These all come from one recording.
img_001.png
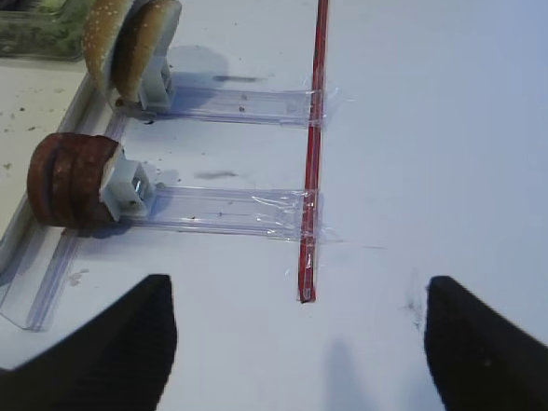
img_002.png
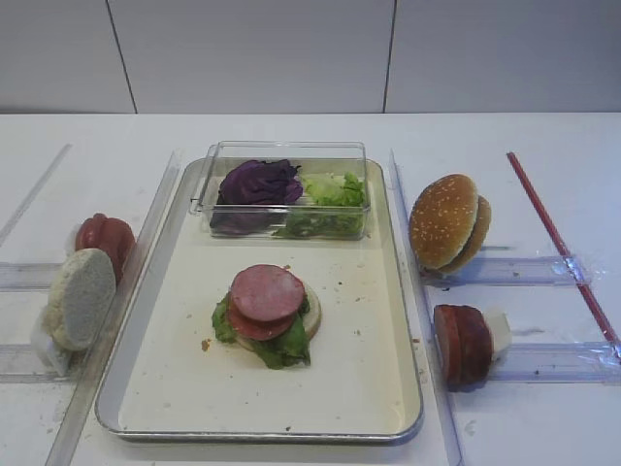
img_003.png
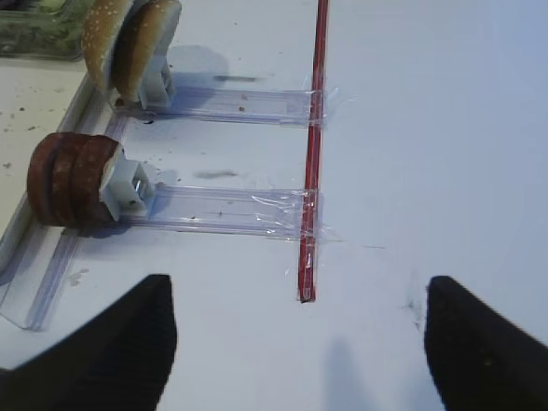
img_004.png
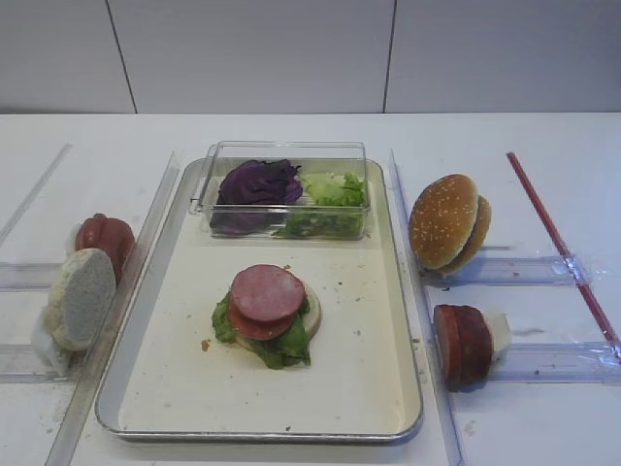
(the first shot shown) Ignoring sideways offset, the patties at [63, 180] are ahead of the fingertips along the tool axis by 16.3 cm.
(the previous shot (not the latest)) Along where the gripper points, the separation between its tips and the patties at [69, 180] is 16.3 cm.
